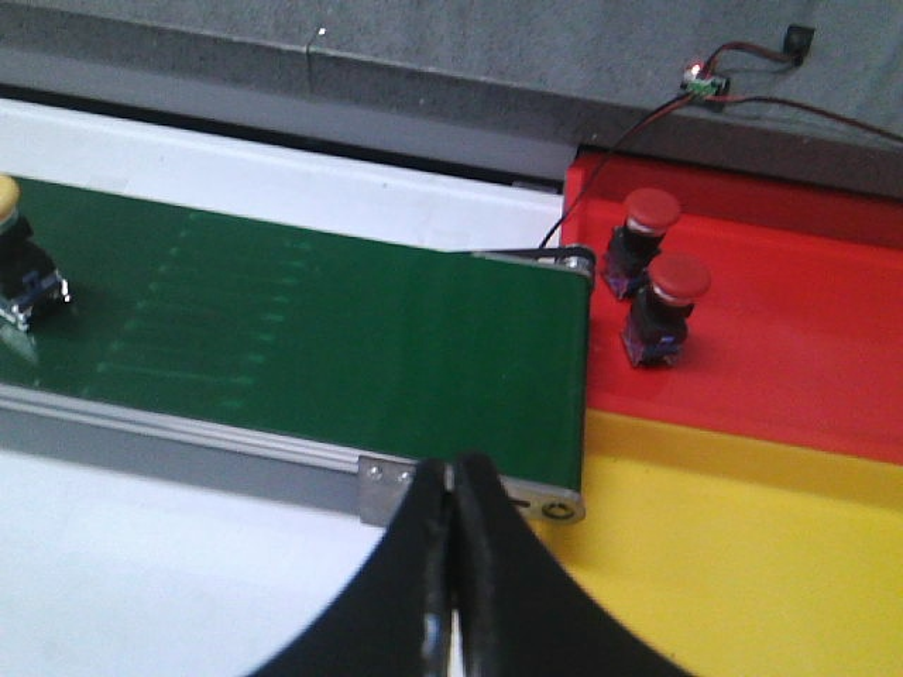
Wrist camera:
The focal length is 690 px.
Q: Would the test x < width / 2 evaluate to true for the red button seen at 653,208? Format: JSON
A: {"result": "no"}
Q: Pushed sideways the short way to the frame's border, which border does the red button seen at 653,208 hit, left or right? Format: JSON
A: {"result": "right"}
